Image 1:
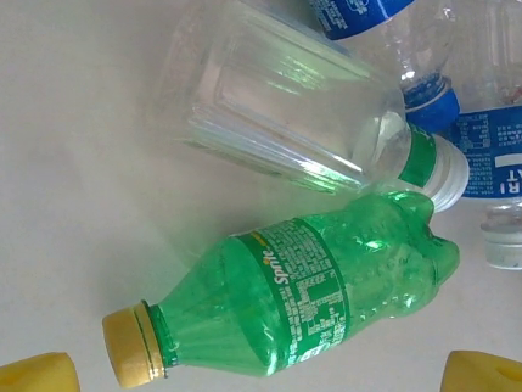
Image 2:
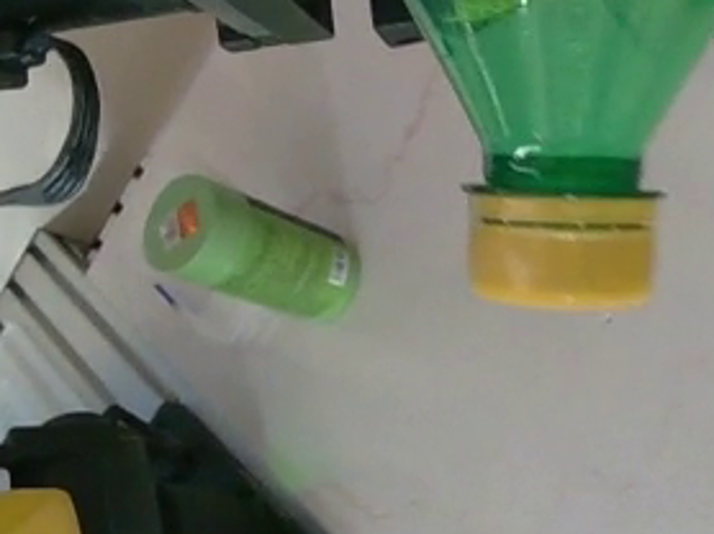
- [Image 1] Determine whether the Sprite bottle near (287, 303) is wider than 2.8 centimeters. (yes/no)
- yes
